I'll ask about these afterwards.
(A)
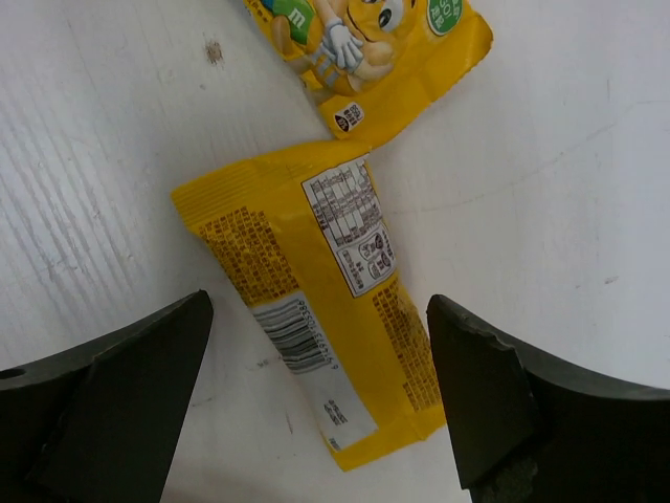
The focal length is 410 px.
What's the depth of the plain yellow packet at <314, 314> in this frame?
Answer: 137 mm
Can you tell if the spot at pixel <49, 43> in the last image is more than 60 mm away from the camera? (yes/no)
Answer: Yes
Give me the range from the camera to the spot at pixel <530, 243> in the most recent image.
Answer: 179 mm
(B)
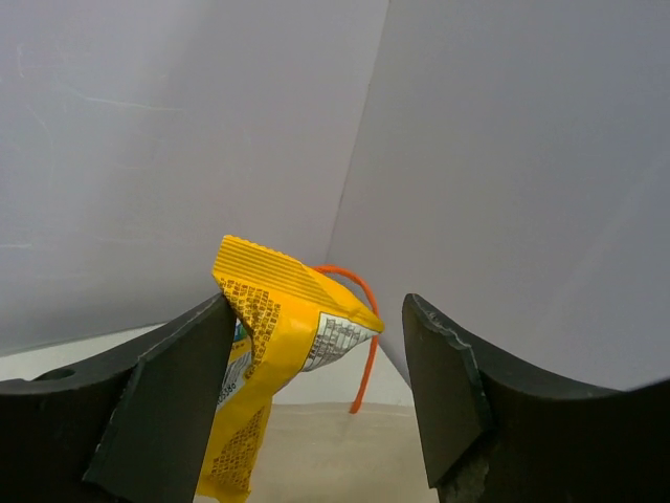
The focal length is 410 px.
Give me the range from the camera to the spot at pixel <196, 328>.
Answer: 108 mm
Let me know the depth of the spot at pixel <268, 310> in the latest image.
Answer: 138 mm
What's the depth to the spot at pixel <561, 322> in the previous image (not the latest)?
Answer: 195 mm
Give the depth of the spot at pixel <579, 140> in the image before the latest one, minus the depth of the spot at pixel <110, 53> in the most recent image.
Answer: -260 mm
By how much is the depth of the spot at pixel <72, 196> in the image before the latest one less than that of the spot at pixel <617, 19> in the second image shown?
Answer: 216 mm
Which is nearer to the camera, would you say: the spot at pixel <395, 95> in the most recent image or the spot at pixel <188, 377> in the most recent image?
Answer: The spot at pixel <188, 377> in the most recent image
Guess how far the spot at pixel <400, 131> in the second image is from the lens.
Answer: 578 mm
